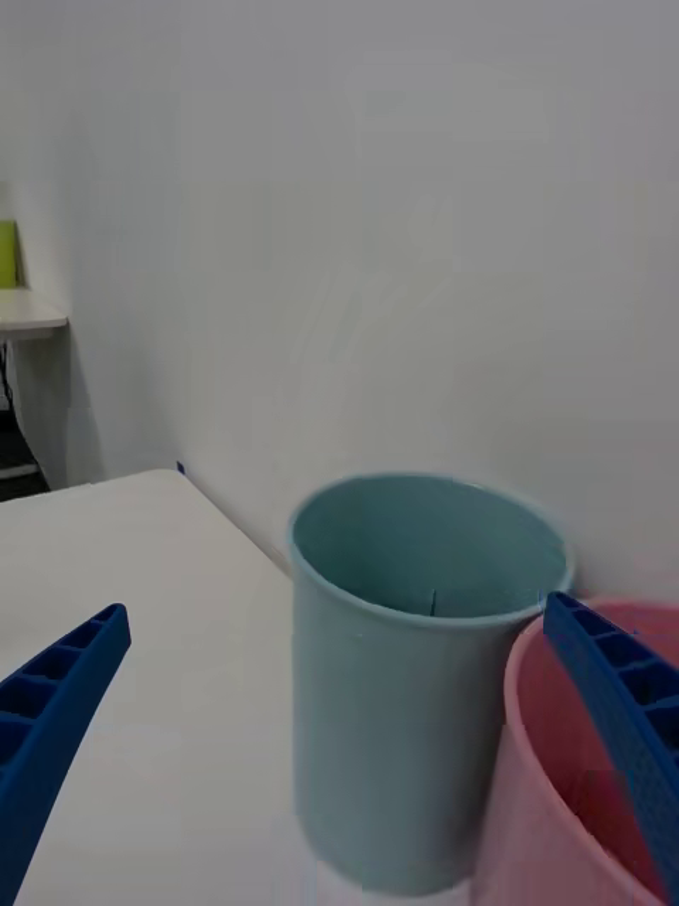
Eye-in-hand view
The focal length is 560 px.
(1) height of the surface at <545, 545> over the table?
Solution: It's 0.21 metres up.
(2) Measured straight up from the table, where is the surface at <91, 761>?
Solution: It's 0.00 metres up.
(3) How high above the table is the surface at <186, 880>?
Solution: Its height is 0.00 metres.
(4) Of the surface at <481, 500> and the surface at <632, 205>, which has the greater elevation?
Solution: The surface at <632, 205> is higher.
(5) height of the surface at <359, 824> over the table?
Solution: Its height is 0.06 metres.
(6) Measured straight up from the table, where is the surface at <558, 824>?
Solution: It's 0.21 metres up.
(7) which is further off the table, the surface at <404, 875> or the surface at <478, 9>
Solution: The surface at <478, 9> is higher.
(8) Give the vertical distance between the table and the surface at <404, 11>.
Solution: It's 0.52 metres up.
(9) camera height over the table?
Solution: It's 0.39 metres up.
